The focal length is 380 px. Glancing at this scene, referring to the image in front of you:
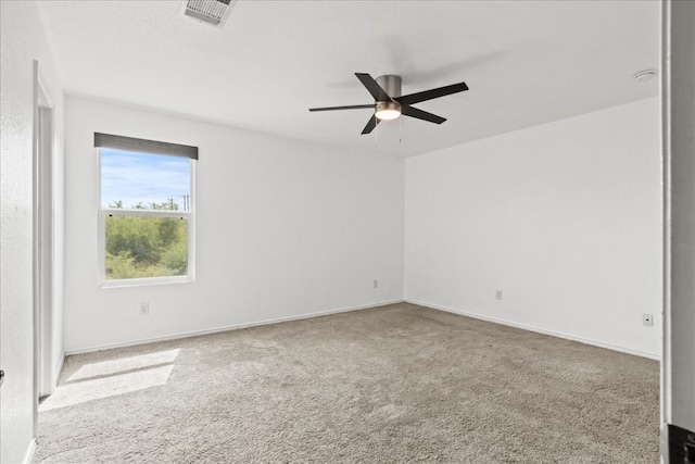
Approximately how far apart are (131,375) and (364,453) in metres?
2.13

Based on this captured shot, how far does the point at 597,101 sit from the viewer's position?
3645 mm

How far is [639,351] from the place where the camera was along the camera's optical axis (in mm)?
3631

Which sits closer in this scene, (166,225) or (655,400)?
(655,400)

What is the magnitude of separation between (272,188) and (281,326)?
68.3 inches

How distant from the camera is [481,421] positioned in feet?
7.70

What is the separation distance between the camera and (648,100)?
141 inches

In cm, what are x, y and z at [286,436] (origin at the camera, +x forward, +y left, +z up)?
(218, 36, -118)

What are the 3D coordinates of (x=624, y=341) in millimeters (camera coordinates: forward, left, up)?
(3738, -2757, -1090)

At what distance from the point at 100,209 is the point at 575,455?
4.30 meters

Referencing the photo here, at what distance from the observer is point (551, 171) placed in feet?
14.1

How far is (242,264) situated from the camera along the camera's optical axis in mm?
4566

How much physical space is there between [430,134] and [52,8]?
3.80m

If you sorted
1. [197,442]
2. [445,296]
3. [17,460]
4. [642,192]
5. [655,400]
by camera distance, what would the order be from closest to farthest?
[17,460]
[197,442]
[655,400]
[642,192]
[445,296]

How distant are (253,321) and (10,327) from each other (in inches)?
123

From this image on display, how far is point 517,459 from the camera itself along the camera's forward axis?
1.98m

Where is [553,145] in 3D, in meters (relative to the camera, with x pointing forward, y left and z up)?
(4.29, -2.34, 0.99)

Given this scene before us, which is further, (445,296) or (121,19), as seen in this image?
(445,296)

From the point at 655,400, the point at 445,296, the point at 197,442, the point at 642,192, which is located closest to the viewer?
the point at 197,442

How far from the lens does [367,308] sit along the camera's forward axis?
569cm

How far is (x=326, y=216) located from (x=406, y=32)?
318 cm

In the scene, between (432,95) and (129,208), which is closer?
(432,95)

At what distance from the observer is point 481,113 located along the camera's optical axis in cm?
399
